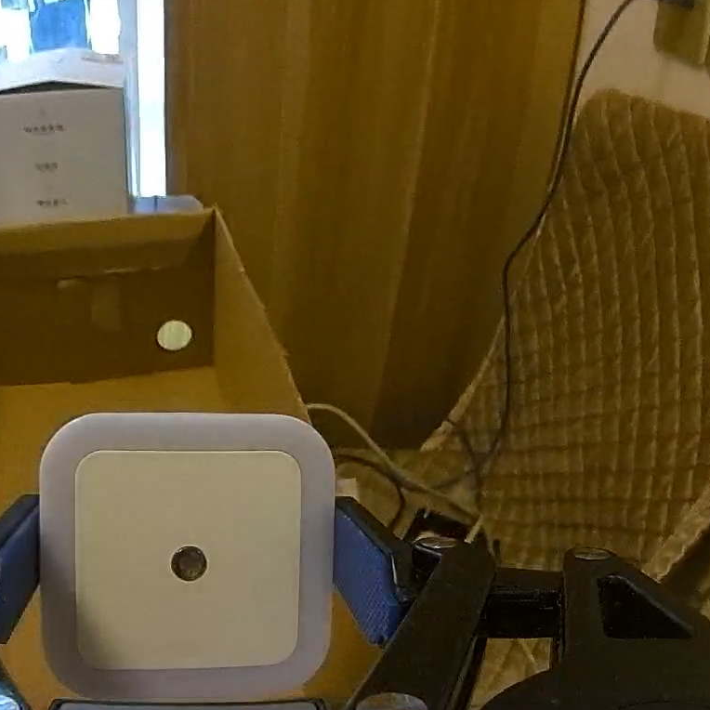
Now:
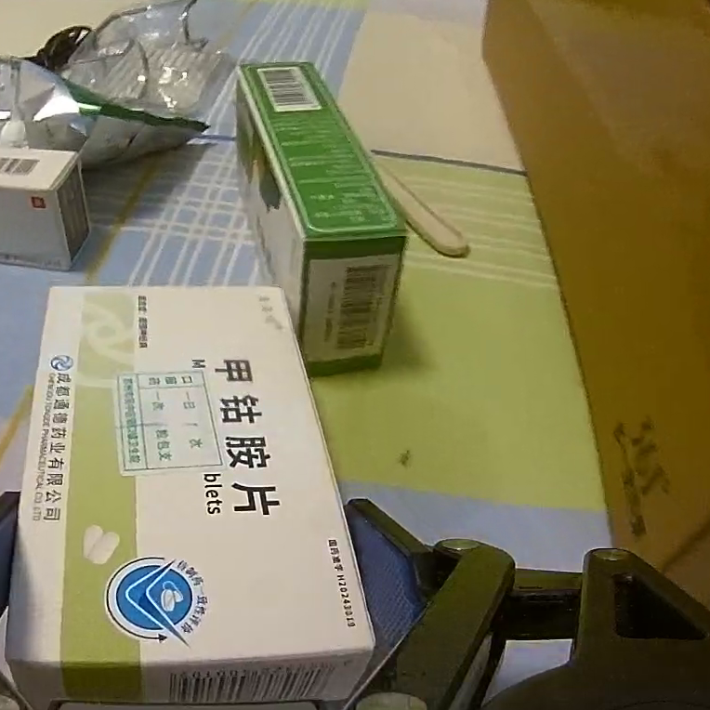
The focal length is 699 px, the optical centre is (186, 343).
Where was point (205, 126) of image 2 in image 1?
out of view
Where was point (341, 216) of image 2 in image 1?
out of view
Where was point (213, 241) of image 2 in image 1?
out of view
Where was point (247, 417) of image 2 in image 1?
out of view
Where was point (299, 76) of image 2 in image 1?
out of view
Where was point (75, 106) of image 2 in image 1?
out of view
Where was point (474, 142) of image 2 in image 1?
out of view
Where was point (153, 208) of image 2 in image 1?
out of view
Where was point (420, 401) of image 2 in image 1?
out of view
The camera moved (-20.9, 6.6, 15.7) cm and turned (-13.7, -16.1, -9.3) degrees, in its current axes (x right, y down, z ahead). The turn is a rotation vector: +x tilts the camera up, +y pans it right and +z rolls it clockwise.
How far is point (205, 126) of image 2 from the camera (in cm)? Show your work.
Match in image 1: out of view, so can't triangulate
Depth ≈ 31.1 cm
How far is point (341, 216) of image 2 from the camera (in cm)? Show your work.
Match in image 1: out of view, so can't triangulate
Depth ≈ 18.5 cm
